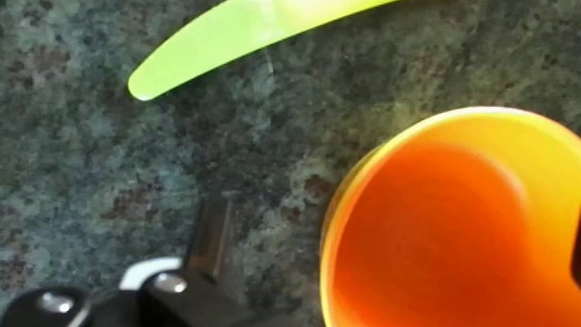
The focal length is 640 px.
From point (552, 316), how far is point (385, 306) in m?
0.065

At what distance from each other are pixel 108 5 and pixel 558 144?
17.6 cm

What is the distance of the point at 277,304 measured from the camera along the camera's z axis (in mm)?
269

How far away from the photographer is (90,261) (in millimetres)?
250

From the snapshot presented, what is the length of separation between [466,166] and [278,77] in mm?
84

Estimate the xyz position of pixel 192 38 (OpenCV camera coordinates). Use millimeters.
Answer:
(-38, -49, 246)

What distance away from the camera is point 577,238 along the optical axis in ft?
0.531

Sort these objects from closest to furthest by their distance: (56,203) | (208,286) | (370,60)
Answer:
(208,286), (56,203), (370,60)

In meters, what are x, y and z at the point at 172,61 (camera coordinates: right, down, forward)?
(-0.046, -0.040, 0.245)

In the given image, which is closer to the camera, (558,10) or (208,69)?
(208,69)

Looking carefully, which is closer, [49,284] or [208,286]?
[208,286]

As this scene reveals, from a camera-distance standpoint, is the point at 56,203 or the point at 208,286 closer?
the point at 208,286

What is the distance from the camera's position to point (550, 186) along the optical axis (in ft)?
0.825

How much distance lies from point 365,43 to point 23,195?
149mm

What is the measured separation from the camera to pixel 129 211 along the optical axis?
0.824 feet

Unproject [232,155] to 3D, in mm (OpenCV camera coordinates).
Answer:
(-24, -3, 258)

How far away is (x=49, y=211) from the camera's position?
0.245 meters

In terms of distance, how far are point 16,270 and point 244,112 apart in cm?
10.7

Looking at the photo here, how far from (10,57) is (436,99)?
0.172m

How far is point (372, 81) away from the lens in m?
0.267

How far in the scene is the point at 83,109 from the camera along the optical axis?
0.243 m

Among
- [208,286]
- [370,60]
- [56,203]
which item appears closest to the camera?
[208,286]

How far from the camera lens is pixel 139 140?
24.9cm
